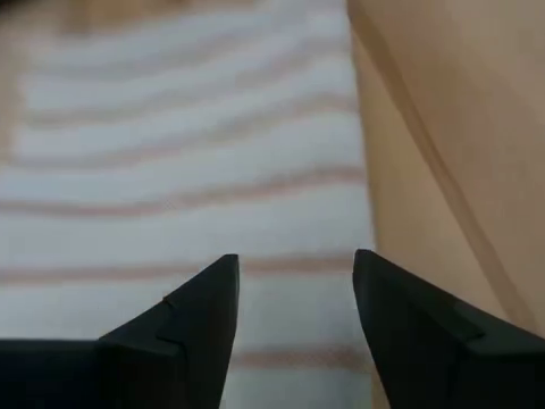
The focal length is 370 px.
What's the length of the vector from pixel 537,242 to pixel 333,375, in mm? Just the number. 77
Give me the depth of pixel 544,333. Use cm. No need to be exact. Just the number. 10
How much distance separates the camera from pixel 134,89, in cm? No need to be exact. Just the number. 22
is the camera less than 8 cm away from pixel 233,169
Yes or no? No.
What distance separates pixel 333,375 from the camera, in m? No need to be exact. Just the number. 0.12
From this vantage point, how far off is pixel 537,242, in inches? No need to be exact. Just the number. 5
